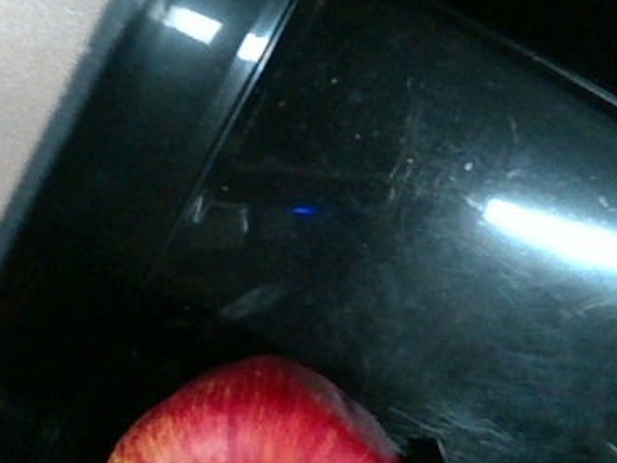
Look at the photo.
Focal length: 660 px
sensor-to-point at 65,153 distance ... 4 inches.
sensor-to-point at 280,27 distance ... 8 inches.
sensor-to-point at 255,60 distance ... 8 inches.
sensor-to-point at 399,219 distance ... 8 inches.
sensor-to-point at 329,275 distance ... 8 inches.
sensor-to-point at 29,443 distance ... 7 inches.
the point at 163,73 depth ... 5 inches.
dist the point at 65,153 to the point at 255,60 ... 4 inches.
